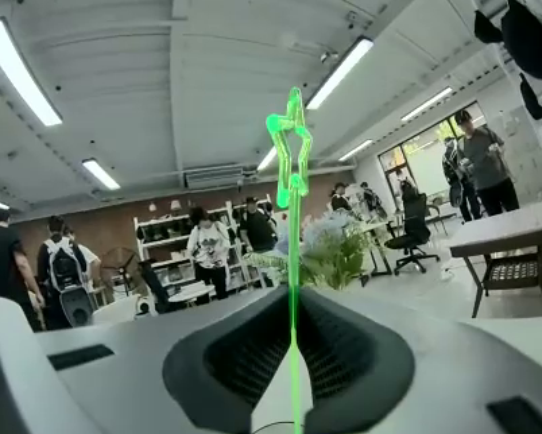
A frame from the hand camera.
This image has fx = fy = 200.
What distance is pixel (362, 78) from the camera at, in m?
Close to 3.551 m.
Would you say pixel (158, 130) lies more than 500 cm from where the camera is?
nope
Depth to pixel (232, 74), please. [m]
The depth is 2.924 m.
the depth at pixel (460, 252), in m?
Maybe 1.069 m.
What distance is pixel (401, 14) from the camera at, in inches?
Looks like 69.3 in.
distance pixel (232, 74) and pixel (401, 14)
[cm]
Just about 292.1 cm.
